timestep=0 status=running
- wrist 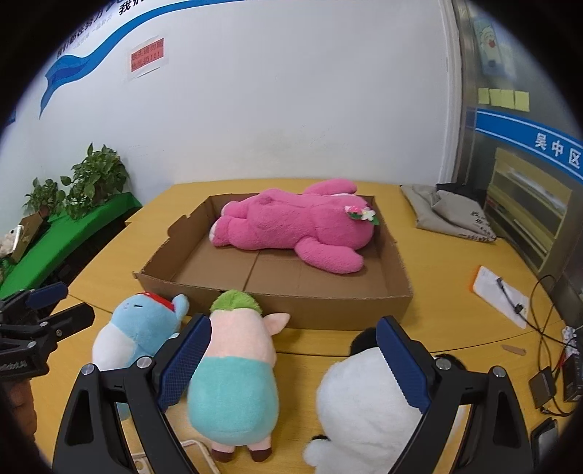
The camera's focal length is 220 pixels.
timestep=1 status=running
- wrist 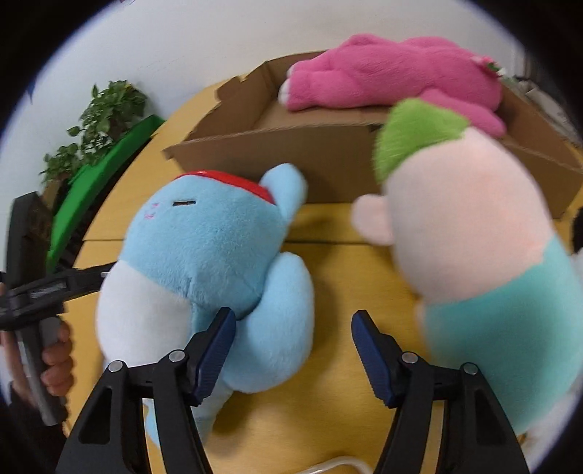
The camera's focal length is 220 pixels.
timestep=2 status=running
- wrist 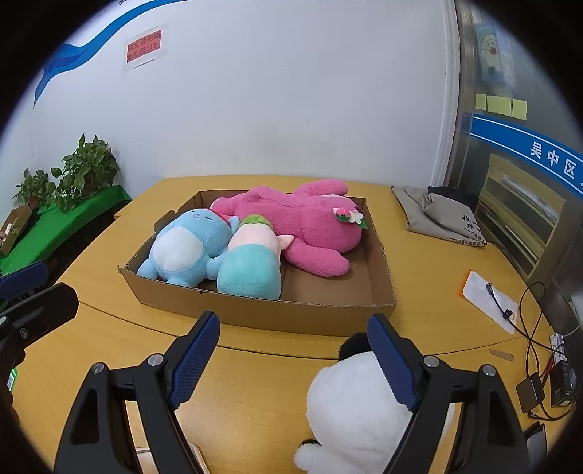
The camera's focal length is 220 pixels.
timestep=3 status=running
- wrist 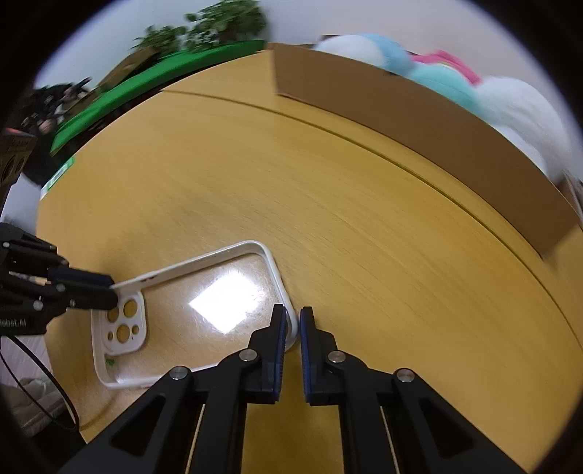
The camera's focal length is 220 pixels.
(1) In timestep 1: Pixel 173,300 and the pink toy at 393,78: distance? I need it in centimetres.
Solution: 34
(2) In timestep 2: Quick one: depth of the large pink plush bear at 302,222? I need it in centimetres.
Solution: 44
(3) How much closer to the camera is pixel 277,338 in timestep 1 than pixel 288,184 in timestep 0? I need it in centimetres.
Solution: 78
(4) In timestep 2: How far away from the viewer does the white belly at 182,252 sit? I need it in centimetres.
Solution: 34
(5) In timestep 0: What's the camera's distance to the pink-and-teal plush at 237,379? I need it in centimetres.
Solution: 18
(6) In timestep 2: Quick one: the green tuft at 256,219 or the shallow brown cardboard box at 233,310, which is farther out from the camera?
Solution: green tuft
